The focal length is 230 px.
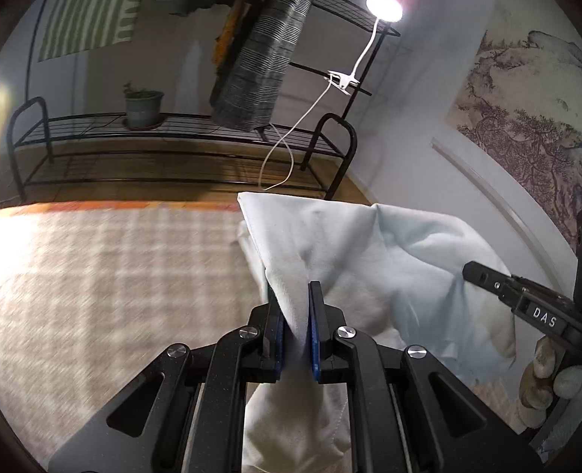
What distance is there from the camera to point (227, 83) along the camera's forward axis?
0.51 m

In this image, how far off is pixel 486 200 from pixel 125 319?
105.0 cm

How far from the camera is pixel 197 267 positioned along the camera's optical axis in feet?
0.83

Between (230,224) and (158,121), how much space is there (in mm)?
645

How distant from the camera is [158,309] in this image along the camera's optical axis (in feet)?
0.66

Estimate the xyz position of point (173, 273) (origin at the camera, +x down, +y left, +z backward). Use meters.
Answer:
(0.043, 0.134, -0.236)

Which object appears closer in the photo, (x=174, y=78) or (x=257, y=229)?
(x=257, y=229)

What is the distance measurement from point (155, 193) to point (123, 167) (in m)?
0.24

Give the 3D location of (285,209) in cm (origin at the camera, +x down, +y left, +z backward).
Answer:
(-1.7, 0.3, -14.4)

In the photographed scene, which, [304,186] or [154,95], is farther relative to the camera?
[304,186]

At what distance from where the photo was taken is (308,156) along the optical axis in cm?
119.6

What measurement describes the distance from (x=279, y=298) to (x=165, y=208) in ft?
0.91

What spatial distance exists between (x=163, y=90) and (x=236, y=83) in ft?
2.29

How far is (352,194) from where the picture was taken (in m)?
1.26

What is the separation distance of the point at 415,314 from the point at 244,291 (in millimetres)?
180

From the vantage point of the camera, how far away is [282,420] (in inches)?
3.30

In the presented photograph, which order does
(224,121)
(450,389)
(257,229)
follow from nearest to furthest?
(450,389) → (257,229) → (224,121)

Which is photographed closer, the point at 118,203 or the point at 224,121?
the point at 118,203

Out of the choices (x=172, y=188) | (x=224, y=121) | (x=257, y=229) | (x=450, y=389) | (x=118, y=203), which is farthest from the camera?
(x=172, y=188)

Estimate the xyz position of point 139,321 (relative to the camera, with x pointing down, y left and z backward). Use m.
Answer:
(0.086, 0.152, -0.182)

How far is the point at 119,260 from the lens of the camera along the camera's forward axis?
21.6 cm

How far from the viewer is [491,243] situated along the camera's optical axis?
0.62 metres

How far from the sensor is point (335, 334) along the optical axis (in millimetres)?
75
